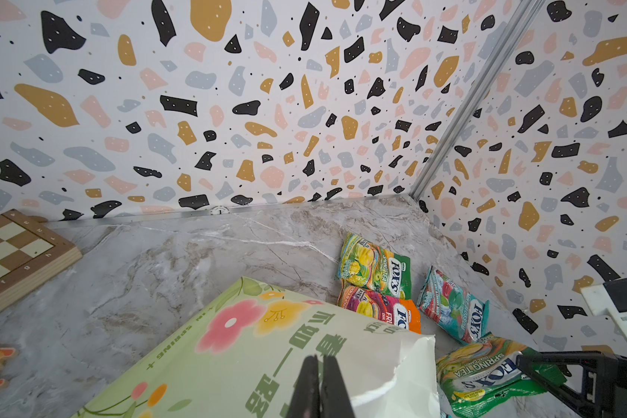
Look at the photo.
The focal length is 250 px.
The bag located at <446, 304> and the green packet located at <479, 375>: which is further from the camera? Answer: The bag.
wondering how long the bag located at <446, 304> is Answer: ~15.1 cm.
